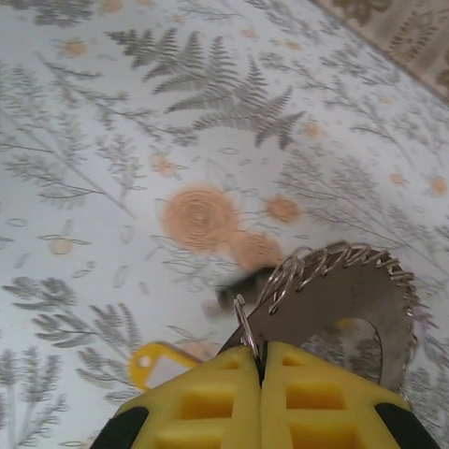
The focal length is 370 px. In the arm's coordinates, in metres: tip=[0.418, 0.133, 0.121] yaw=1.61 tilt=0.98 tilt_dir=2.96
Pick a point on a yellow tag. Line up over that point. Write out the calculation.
Yellow tag: pixel (154, 366)
Where the gripper would land: (193, 395)
Error right in the image ≈ -0.021 m
Error up in the image ≈ 0.013 m
Image right, in the arm's axes = (cos(yaw), sin(yaw)) = (cos(1.61), sin(1.61)) = (-0.039, 0.999)
Image up, in the arm's axes = (-sin(yaw), cos(yaw)) = (-0.999, -0.039)
Move = error right * image right + error up * image up = -0.021 * (-0.039, 0.999) + 0.013 * (-0.999, -0.039) = (-0.012, -0.021) m
Target = tip + move = (0.418, 0.133) + (-0.012, -0.021) = (0.406, 0.112) m
Distance to move = sqrt((-0.012)^2 + (-0.021)^2) = 0.024 m
Lined up already (within 0.02 m)? 0.024 >= 0.02, so no
